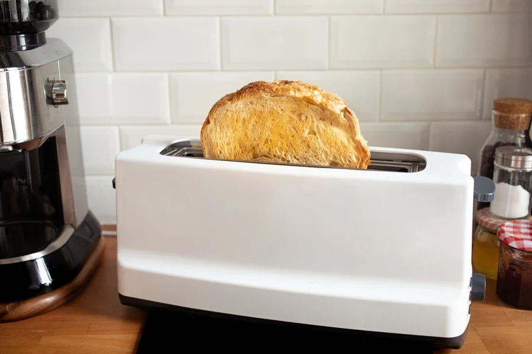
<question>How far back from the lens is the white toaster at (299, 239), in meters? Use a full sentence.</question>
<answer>Looking through the camera, the white toaster at (299, 239) is about 0.830 m away.</answer>
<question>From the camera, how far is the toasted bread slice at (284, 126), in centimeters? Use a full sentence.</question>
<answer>The camera is separated from the toasted bread slice at (284, 126) by 89.0 cm.</answer>
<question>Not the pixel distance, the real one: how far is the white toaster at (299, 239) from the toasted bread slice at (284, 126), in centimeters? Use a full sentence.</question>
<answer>The direct distance between the white toaster at (299, 239) and the toasted bread slice at (284, 126) works out to 13.3 cm.</answer>
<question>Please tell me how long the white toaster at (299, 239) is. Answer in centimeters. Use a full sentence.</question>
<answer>The length of the white toaster at (299, 239) is about 35.3 cm.</answer>
